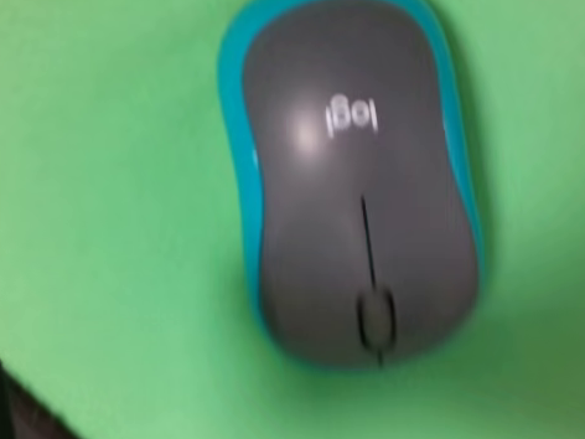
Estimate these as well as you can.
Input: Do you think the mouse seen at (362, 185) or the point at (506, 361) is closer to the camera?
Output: mouse seen at (362, 185)
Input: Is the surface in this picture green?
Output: Yes, the surface is green.
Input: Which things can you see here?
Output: I can see a grey and blue computer mouse on a green surface, with something dark in the bottom-left corner.
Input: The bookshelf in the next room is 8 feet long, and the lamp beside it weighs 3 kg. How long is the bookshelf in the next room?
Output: The bookshelf is 8 feet long.
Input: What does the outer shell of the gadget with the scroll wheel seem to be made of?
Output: It seems to be made of plastic.
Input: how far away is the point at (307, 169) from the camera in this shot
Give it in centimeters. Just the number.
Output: 16.4
